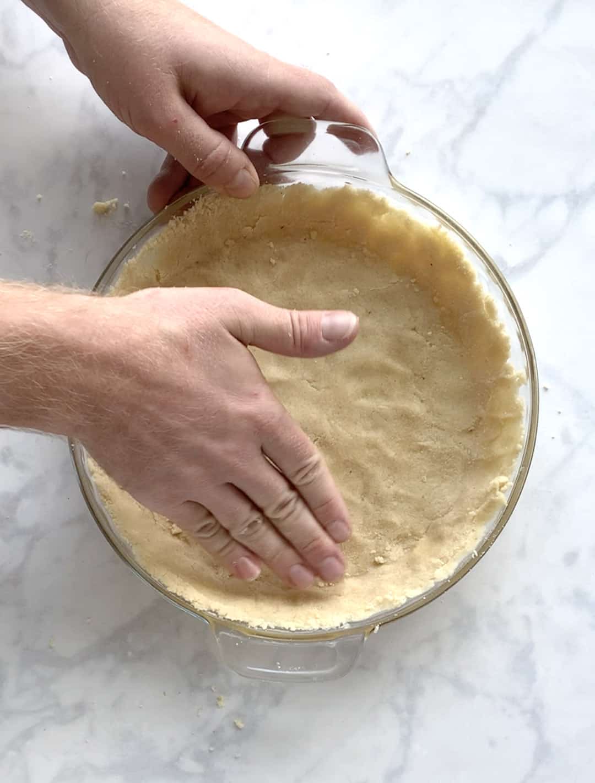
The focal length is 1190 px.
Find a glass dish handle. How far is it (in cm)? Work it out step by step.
Position in the image: (287, 656)
Edge pixels: (218, 651), (357, 659)
Size in the image = sqrt((357 - 218)^2 + (659 - 651)^2) = 139 px
Actual size: about 7.3 cm
Distance from the camera = focal length * actual size / size in the image = 1190 * 7.3 / 139 = 62.5 cm
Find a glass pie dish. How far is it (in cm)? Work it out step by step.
Position in the image: (368, 173)
Edge pixels: (297, 678), (360, 130)
Size in the image = sqrt((360 - 297)^2 + (678 - 130)^2) = 552 px
Actual size: about 29.5 cm
Distance from the camera = focal length * actual size / size in the image = 1190 * 29.5 / 552 = 63.6 cm
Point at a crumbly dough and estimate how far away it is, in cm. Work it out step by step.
Position in the image: (351, 400)
Edge pixels: (329, 190), (373, 613)
Size in the image = sqrt((373 - 329)^2 + (613 - 190)^2) = 425 px
Actual size: about 23.4 cm
Distance from the camera = focal length * actual size / size in the image = 1190 * 23.4 / 425 = 65.5 cm
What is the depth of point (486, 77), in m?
0.677
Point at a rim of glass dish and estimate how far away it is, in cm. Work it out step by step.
Position in the image: (413, 601)
Edge pixels: (221, 624), (464, 228)
Size in the image = sqrt((464 - 221)^2 + (624 - 228)^2) = 465 px
Actual size: about 24.5 cm
Distance from the camera = focal length * actual size / size in the image = 1190 * 24.5 / 465 = 62.7 cm
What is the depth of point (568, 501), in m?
0.662
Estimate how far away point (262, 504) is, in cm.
61.1
